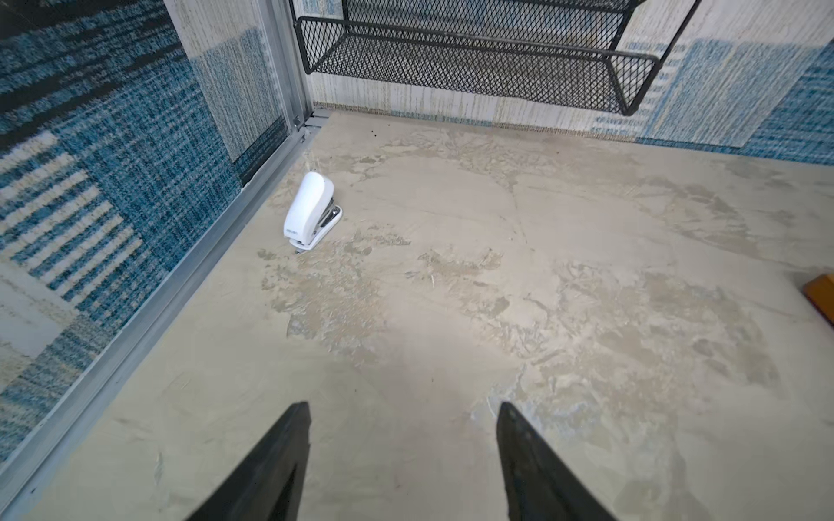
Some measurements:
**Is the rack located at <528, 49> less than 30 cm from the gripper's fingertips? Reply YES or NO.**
NO

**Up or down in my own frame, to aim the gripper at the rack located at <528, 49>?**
up

